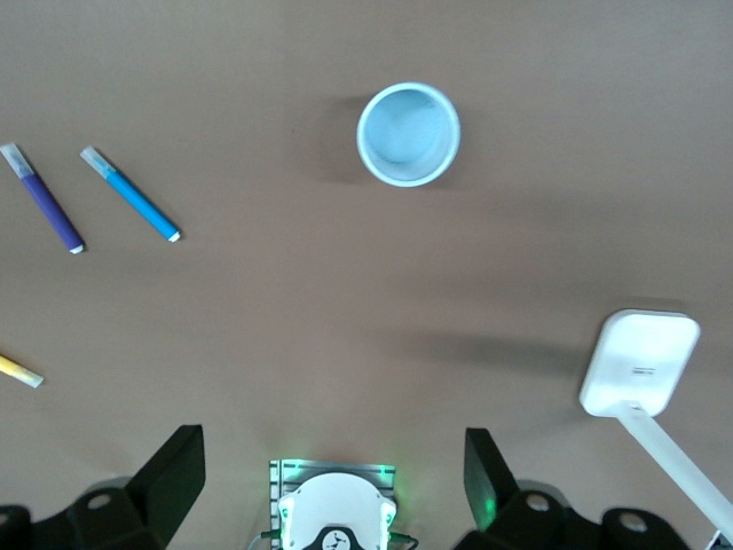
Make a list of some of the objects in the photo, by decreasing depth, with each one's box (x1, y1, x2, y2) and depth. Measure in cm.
- yellow marker: [0, 355, 44, 388], 59.7 cm
- purple marker: [0, 143, 85, 254], 49.8 cm
- blue marker: [80, 147, 181, 242], 48.9 cm
- light blue cup: [356, 82, 460, 187], 47.8 cm

